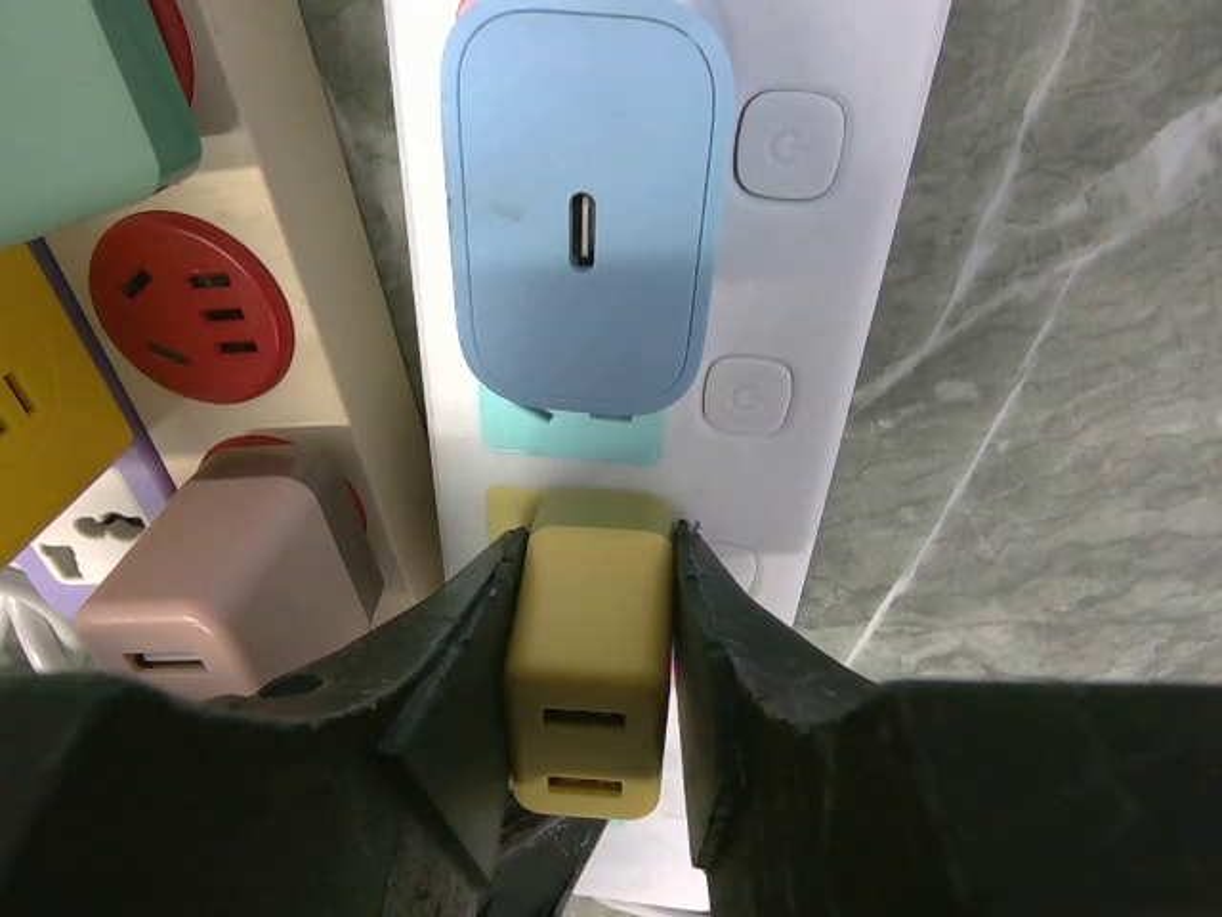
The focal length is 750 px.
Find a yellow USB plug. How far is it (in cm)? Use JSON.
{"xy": [589, 669], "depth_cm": 11.4}
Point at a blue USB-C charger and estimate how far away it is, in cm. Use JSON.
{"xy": [583, 211], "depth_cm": 10.0}
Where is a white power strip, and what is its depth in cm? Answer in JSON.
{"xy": [879, 115], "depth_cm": 10.6}
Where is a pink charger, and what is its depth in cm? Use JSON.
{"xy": [220, 574], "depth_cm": 11.3}
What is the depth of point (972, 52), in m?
0.125
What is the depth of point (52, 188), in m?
0.085
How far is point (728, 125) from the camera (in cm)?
9.1
